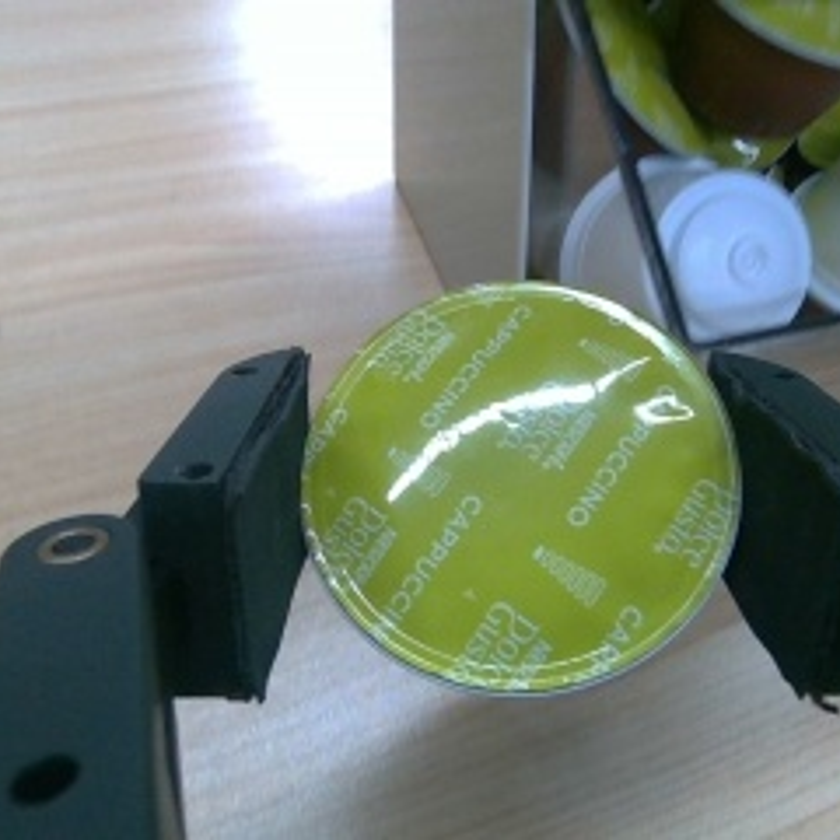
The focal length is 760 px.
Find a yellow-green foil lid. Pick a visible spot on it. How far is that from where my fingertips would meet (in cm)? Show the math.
Where the fingertips would meet: at (492, 387), depth ~ 10.8 cm
Yellow-green foil lid: at (523, 481), depth ~ 8.5 cm
Forward = object depth - fingertip depth = 8.5 - 10.8 = -2.3 cm
Right of the fingertips ~ 0.2 cm
Down from the fingertips ~ 1.1 cm
Distance = sqrt(forward**2 + right**2 + down**2) = sqrt((-2.3)**2 + 0.2**2 + 1.1**2) = 2.6 cm
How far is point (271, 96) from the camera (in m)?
0.31
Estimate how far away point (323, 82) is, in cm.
32.1
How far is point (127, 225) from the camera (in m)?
0.26
